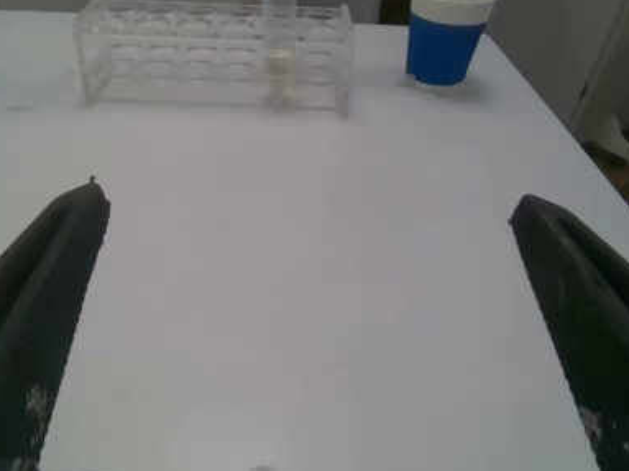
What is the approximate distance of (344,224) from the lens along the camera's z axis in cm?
36.7

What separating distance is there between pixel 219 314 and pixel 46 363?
0.211 m

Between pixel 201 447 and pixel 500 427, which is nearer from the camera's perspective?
pixel 201 447

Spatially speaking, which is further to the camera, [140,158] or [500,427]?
[140,158]

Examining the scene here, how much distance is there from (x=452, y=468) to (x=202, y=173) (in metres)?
0.262

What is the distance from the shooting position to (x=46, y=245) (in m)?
0.094

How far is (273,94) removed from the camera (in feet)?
1.586

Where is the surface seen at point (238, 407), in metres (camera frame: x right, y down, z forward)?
(-0.036, 0.082, 0.253)

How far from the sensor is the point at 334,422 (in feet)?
0.828

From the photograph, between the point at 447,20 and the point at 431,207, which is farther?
the point at 447,20

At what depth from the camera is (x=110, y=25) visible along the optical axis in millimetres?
446

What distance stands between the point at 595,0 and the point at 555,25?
4.17 inches

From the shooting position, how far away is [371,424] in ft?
0.832

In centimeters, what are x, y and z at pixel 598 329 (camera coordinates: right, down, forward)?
(4.7, 1.6, 9.3)

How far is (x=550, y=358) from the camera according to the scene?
0.295 meters

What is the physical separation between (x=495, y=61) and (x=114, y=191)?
0.445 meters

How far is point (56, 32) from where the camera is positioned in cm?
58.4

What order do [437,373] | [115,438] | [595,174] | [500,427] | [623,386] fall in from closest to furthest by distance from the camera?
1. [623,386]
2. [115,438]
3. [500,427]
4. [437,373]
5. [595,174]

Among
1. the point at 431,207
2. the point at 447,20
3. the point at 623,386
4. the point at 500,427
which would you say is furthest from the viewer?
the point at 447,20

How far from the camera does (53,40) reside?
56.8cm

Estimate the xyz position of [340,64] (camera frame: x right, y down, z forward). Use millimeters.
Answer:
(22, -150, 470)

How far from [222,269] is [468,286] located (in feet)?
0.489

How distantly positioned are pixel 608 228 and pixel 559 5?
53.21 inches
